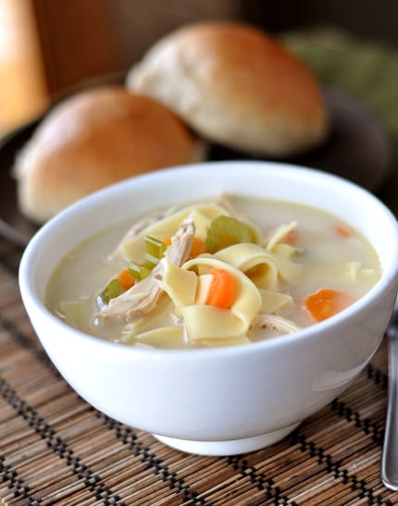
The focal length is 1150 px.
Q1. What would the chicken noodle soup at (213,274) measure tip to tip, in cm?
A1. Along its longest axis, the chicken noodle soup at (213,274) measures 11 centimeters.

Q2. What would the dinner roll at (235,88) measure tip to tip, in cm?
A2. Along its longest axis, the dinner roll at (235,88) measures 10 centimeters.

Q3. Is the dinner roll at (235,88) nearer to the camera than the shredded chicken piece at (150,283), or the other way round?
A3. In this photo, of the shredded chicken piece at (150,283) and the dinner roll at (235,88), the one closer to the camera is the shredded chicken piece.

